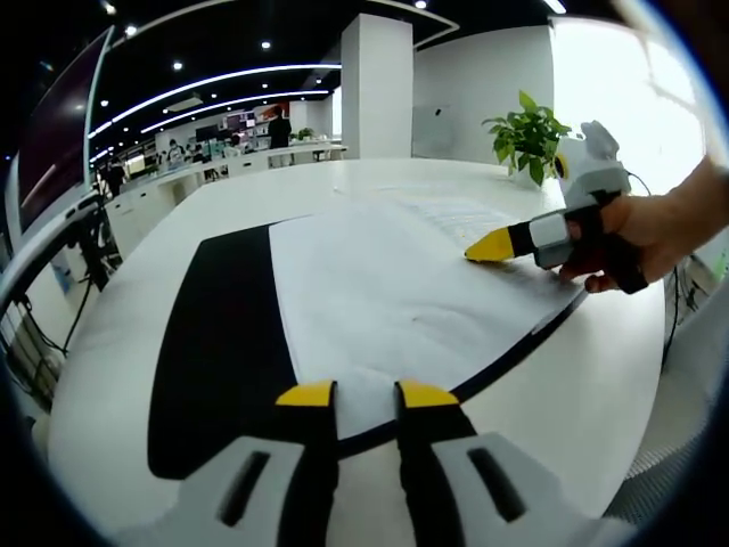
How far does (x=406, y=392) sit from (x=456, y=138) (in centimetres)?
338.0

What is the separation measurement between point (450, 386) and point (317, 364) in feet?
0.256

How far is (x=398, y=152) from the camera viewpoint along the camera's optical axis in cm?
276.2

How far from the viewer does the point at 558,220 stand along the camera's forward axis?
5.25 inches

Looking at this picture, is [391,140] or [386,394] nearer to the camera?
[386,394]

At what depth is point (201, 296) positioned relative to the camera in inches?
7.36

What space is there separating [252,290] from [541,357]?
0.788ft

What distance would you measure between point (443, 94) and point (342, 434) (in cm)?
379.0

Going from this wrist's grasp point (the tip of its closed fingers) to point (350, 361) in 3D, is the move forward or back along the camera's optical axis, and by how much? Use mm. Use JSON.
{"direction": "forward", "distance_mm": 19}

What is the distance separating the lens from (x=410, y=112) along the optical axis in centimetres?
250.5

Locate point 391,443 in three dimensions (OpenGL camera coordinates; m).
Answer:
(0.012, -0.082, -0.094)

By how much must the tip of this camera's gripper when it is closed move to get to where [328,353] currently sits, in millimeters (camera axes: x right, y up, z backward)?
(-27, 10, -24)

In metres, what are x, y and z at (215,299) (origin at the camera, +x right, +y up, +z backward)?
(-0.136, -0.023, -0.185)

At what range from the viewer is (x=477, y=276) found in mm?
198

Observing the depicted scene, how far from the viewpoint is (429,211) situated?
33.5cm

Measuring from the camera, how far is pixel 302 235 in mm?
286

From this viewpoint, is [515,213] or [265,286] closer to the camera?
[265,286]

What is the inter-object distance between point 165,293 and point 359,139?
2780 mm

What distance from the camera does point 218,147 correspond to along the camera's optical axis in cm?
410.2

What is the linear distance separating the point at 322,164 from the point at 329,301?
0.853 meters

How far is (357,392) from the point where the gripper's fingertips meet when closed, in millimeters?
10

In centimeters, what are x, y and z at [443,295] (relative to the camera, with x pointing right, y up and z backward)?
(5.9, -1.7, -17.9)

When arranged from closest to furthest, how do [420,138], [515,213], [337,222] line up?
[337,222], [515,213], [420,138]

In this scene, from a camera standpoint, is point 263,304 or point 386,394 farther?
point 263,304

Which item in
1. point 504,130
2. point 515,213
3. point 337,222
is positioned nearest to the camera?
point 337,222

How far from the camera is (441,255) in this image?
0.228 m

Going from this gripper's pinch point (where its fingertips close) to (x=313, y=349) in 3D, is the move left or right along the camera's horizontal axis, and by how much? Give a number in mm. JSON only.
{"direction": "left", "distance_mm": 37}
